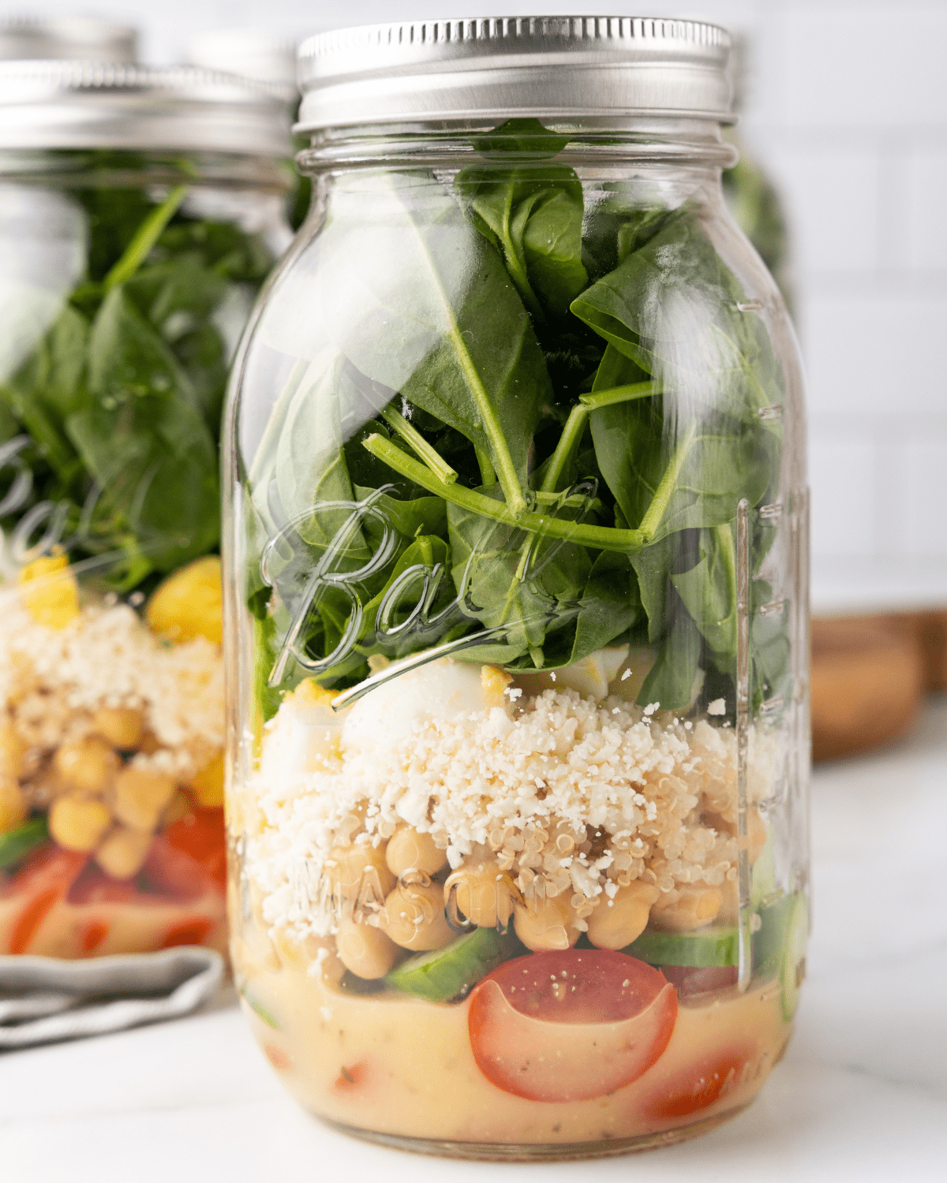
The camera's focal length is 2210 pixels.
> what is distance between the silver metal jar lid at (514,70) and the mason jar at (522,606)
Report lengths in mm.
About 83 mm.
> Next: overall length of the mason jar at (522,606). Report lengths in mm.
About 181 mm.
> At what distance from the camera does the sliced tomato at (570,1022) appear in mm?
About 353 mm.
> Give me a length estimate for the silver metal jar lid at (514,70). Report lengths in mm.
About 66 mm.
> Give your best guess for how wide the sliced tomato at (570,1022) is. Report lengths in mm.
About 33 mm.
> Set the gripper width for the mason jar at (522,606): how wide is it in mm?
About 92 mm.
